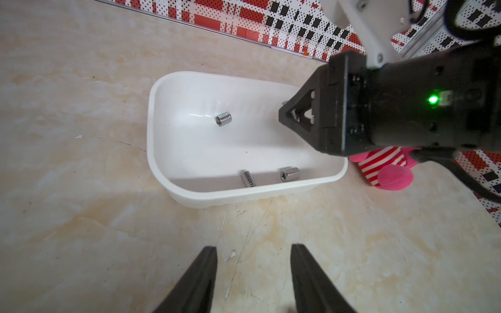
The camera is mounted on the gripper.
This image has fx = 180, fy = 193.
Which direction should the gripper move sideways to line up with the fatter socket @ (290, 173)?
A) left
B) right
B)
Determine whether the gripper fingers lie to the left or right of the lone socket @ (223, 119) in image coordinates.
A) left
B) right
B)
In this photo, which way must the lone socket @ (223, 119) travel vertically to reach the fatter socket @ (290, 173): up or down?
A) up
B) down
B)
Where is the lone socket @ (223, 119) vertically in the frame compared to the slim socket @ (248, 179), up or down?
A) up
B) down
A)
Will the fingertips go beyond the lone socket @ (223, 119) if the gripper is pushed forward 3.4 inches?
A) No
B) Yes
A)
